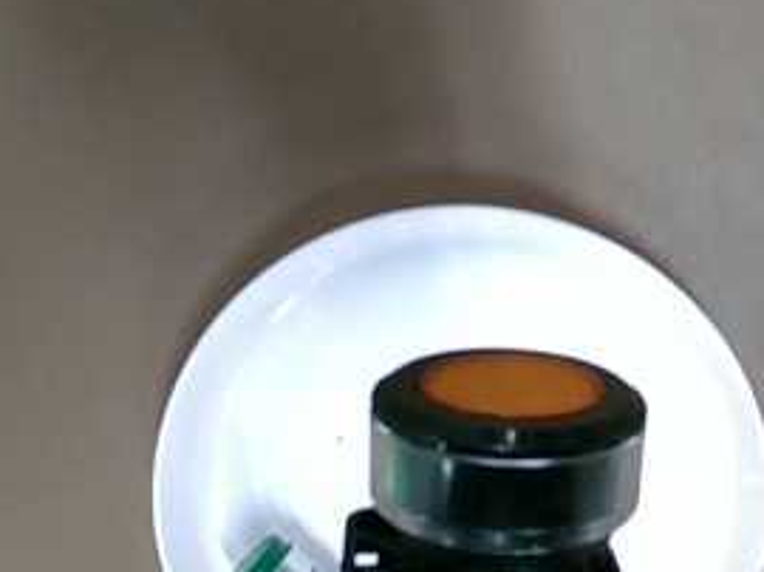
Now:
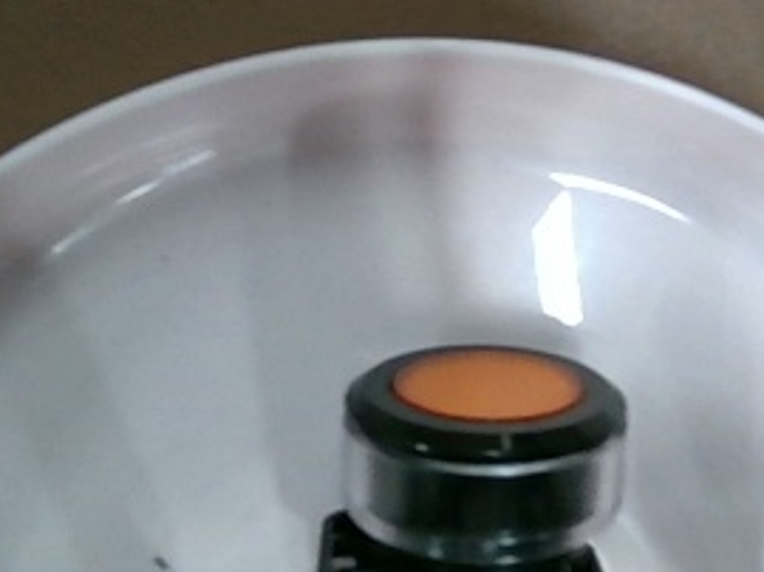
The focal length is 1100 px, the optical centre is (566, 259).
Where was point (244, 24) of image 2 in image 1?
[355, 202]
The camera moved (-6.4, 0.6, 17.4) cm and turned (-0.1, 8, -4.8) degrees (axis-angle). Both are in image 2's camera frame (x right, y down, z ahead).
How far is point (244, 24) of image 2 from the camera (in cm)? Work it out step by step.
Match in image 1: (355, 202)
Lens distortion: small
Without the rotation = (355, 202) rotated by (0.1, -8, 4.8) degrees = (196, 173)
Shift in y = 173 - 24 = 149 px
Pixels from centre = 173 - 259 = -86 px
Depth = (focal length * move down - pixels from centre * move ahead) / shift = (1100 * 0.6 - (-86) * 17.4) / 149 = (660 - (-1496.4)) / 149 = 2156.4 / 149 = 14.5 cm
